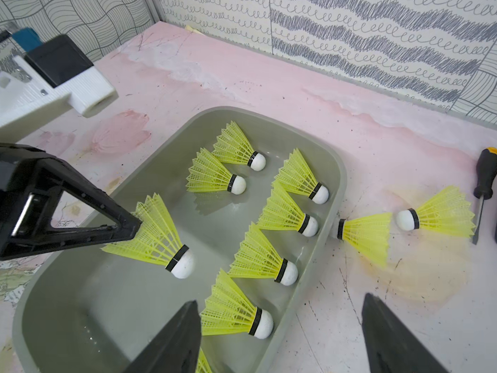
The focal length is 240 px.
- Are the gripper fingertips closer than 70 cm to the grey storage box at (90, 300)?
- Yes
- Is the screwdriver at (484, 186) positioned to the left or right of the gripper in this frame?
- Right
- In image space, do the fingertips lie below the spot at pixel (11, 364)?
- No
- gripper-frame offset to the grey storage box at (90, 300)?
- 0.232 m left, 0.166 m down, 0.131 m forward
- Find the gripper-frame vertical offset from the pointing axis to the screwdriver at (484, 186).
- 0.074 m down
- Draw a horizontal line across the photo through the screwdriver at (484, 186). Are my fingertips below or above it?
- Below
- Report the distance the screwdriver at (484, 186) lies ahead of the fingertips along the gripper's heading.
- 0.237 m
